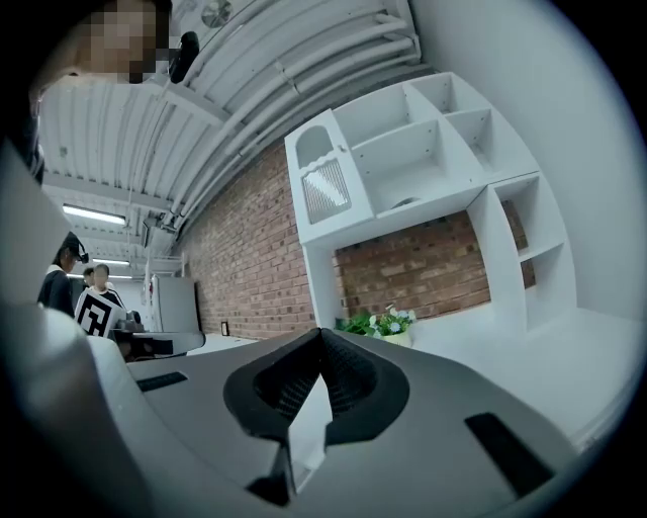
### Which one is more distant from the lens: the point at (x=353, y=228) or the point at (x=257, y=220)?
the point at (x=257, y=220)

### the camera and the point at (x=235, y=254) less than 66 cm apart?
no

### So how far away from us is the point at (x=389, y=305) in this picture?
70.6 cm

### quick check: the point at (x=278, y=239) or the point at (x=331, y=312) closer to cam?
the point at (x=331, y=312)

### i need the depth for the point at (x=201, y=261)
173.9 cm

